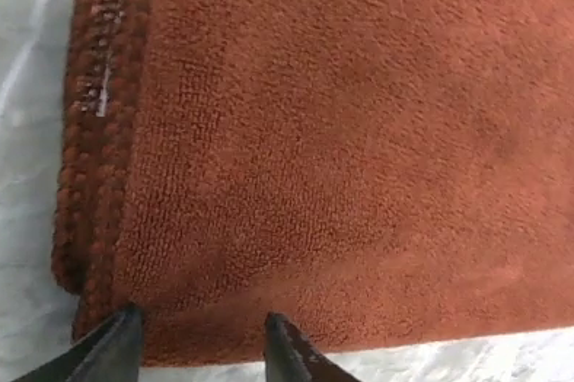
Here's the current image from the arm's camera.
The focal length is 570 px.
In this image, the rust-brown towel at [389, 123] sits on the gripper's right.
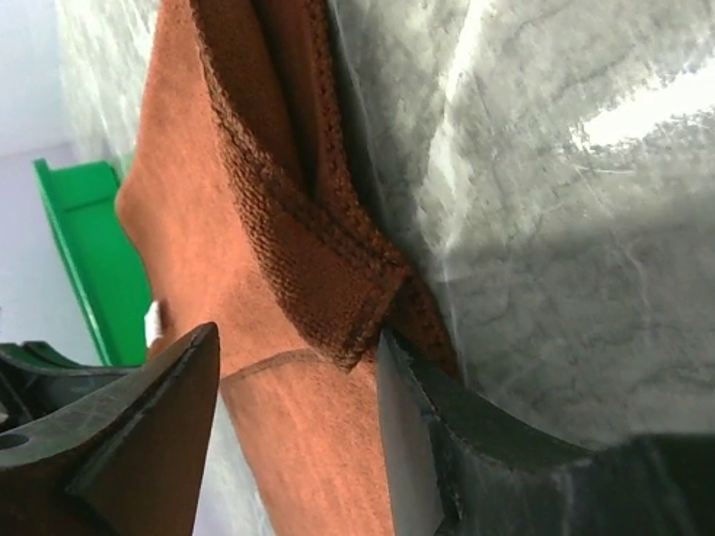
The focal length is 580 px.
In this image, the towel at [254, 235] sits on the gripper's left.
